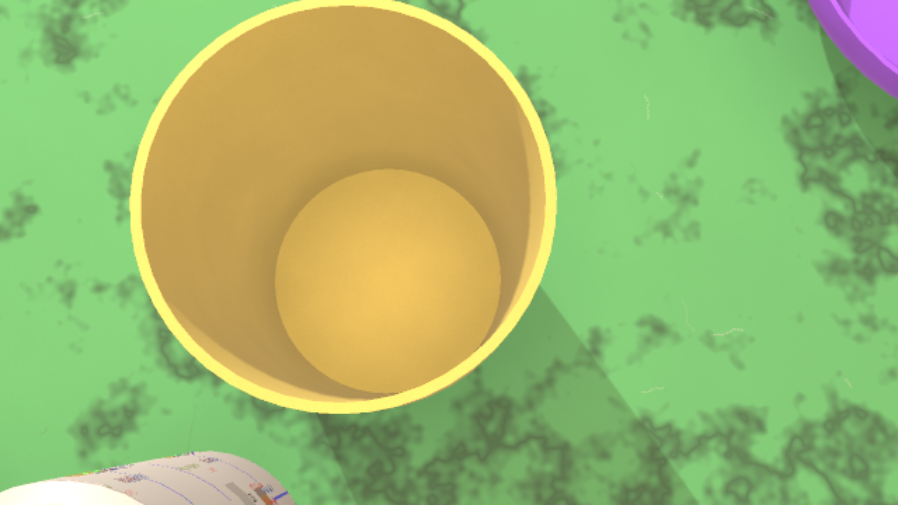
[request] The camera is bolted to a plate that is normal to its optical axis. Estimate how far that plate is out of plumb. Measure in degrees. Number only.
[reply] 81
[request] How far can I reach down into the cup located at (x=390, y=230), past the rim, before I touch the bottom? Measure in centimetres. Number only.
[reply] 12.6
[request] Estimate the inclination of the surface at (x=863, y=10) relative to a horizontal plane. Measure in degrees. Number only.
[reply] 0
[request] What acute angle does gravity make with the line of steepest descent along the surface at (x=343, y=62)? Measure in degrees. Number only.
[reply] 1
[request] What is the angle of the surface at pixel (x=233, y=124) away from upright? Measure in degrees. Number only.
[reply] 1
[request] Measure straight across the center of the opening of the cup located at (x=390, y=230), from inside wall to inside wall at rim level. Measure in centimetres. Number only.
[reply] 7.9
